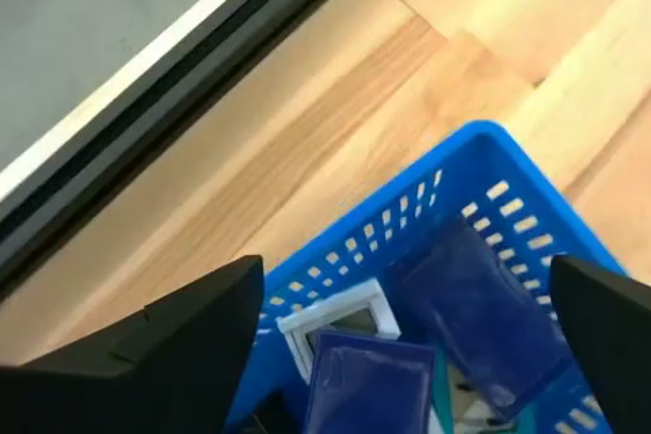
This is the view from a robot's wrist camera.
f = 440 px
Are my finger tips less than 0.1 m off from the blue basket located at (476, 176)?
yep
